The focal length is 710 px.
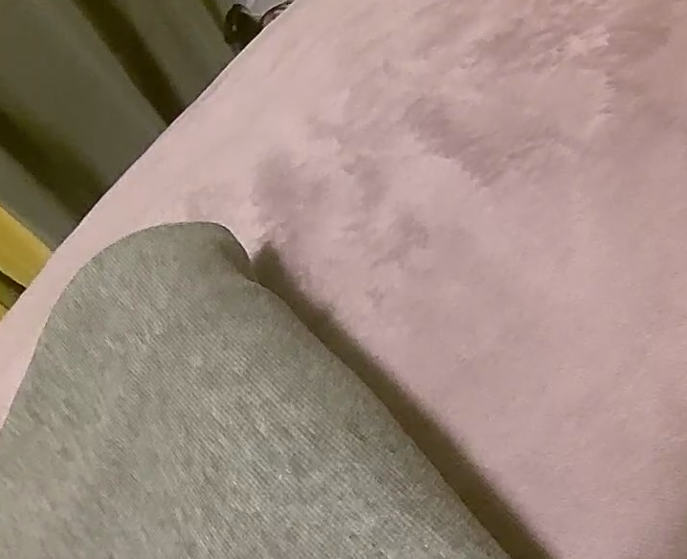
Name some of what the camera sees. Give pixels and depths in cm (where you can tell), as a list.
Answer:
- pants [221, 490]
- blanket [672, 143]: 21.5 cm

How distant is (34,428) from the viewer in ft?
0.793

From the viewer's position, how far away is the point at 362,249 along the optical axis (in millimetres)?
268

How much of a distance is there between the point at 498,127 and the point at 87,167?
1017mm

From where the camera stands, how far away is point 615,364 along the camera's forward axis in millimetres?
183

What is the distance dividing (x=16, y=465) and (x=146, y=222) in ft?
0.597

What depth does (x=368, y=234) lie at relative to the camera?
271mm

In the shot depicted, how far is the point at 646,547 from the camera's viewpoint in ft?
0.492

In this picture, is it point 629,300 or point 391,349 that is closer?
point 629,300

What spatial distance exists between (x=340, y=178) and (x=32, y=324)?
0.249 meters

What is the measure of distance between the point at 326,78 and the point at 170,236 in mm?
155

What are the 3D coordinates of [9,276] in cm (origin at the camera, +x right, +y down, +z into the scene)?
(-57.2, -2.4, 114.3)

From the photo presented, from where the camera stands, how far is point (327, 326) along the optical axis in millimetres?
255

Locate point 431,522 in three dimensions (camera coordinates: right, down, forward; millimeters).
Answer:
(19, 52, 148)

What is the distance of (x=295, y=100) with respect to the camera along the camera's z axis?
0.370 m

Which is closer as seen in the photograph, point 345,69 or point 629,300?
point 629,300

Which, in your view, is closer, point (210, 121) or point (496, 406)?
point (496, 406)

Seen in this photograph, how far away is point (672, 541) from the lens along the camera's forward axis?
14.7 cm
